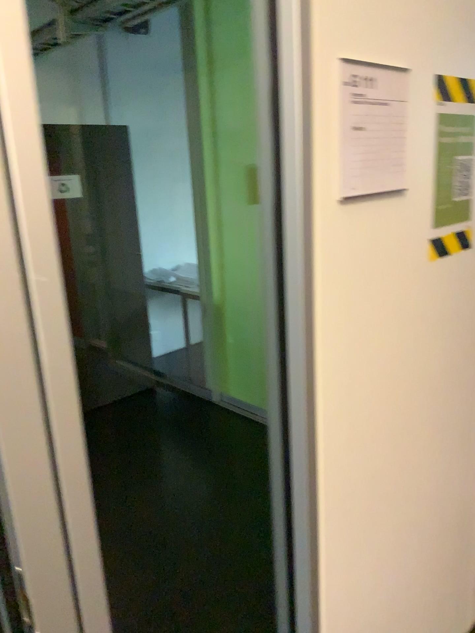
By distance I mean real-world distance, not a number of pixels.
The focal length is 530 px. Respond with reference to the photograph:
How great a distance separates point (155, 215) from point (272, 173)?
3739mm

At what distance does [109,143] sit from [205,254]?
3.21ft

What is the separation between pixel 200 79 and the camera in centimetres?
318

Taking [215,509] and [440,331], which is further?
[215,509]

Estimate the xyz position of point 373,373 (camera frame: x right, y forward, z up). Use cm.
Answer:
(27, 104, -13)

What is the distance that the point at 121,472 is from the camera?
2859 mm

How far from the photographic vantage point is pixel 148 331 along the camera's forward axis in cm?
450

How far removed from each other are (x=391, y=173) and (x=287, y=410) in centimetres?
47

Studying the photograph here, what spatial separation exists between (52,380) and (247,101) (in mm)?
2698

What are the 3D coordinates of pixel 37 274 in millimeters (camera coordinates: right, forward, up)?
(-204, 540, 36)

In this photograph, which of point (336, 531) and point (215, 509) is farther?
point (215, 509)

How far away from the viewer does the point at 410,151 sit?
1010 millimetres

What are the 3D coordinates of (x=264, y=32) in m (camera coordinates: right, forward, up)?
(0.04, 0.83, 0.43)

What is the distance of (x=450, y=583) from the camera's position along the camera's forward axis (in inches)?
59.7

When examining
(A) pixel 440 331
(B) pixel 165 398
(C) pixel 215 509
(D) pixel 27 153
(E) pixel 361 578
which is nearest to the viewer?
(D) pixel 27 153

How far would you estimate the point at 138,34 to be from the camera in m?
4.16

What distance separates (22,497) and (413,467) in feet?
3.09

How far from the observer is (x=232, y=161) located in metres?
3.17

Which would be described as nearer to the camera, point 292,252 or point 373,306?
point 292,252

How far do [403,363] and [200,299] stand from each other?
2509 mm

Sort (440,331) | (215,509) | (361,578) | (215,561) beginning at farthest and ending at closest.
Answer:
(215,509) > (215,561) > (440,331) > (361,578)

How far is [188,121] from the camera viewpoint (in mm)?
3336

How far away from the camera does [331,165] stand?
85cm
